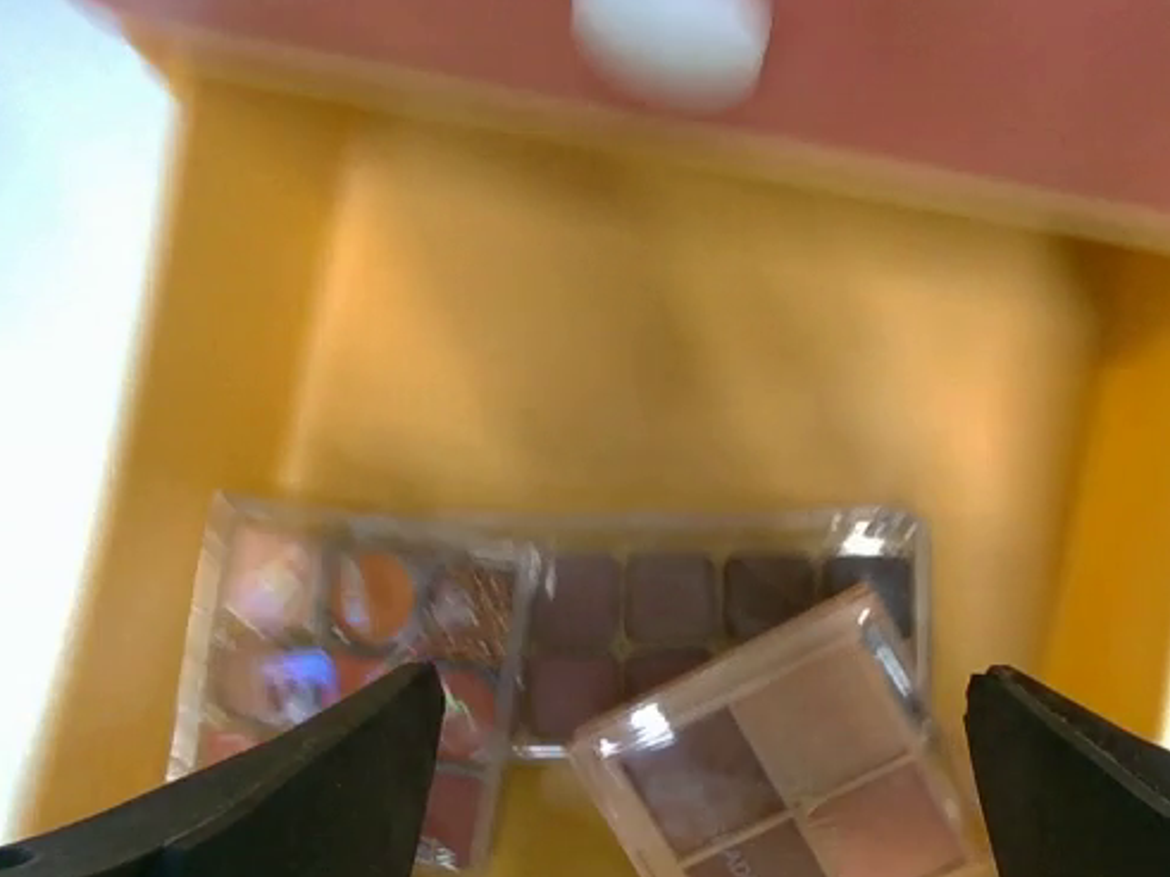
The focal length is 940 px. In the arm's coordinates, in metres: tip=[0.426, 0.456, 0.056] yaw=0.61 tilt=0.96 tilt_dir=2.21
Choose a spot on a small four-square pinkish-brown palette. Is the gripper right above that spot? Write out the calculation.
Small four-square pinkish-brown palette: at (787, 792)
Going straight down, the gripper lands at: (714, 679)
Error right in the picture ~ 0.015 m
Error up in the picture ~ -0.024 m
Picture right, in the arm's axes = (cos(yaw), sin(yaw)) = (cos(0.61), sin(0.61)) = (0.820, 0.573)
Picture up, in the arm's axes = (-sin(yaw), cos(yaw)) = (-0.573, 0.820)
Move = error right * picture right + error up * picture up = 0.015 * (0.820, 0.573) + (-0.024) * (-0.573, 0.820) = (0.026, -0.011) m
Goal = tip + move = (0.426, 0.456) + (0.026, -0.011) = (0.452, 0.445) m
Distance to move = sqrt(0.026**2 + (-0.011)**2) = 0.028 m
Lined up (within 0.02 m)? 0.028 >= 0.02, so no
